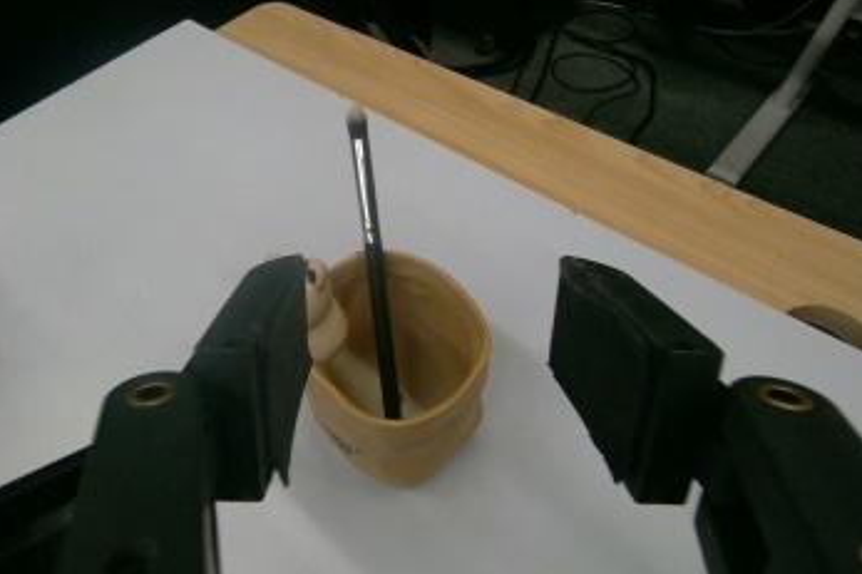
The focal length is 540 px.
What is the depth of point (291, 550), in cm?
22.9
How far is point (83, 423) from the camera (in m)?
0.27
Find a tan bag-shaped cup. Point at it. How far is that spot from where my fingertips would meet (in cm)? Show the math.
Where the fingertips would meet: pixel (426, 319), depth ≈ 11.2 cm
Tan bag-shaped cup: pixel (398, 448), depth ≈ 19.3 cm
Ahead = object depth - fingertip depth = 19.3 - 11.2 = 8.1 cm
Right of the fingertips ≈ -0.3 cm
Down from the fingertips ≈ 5.2 cm
Total distance = √(ahead² + right² + down²) = √(8.1² + (-0.3)² + 5.2²) = 9.6 cm
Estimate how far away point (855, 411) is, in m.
0.24
